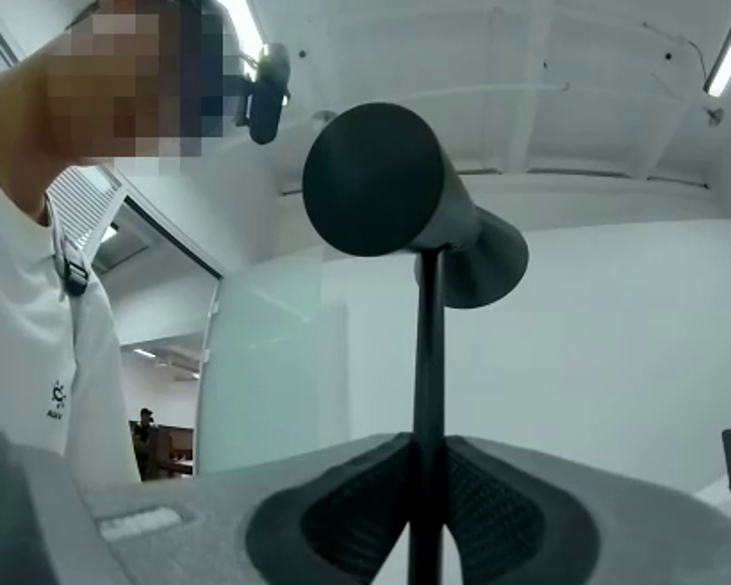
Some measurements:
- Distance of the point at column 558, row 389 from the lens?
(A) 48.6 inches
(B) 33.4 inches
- A
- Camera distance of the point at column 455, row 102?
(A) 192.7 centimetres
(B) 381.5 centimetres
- A
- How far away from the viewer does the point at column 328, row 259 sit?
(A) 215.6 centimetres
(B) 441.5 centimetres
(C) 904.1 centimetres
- A
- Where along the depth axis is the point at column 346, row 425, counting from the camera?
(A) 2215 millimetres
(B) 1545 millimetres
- B
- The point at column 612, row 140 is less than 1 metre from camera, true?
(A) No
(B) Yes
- A
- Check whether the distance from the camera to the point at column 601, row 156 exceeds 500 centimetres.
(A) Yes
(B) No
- B
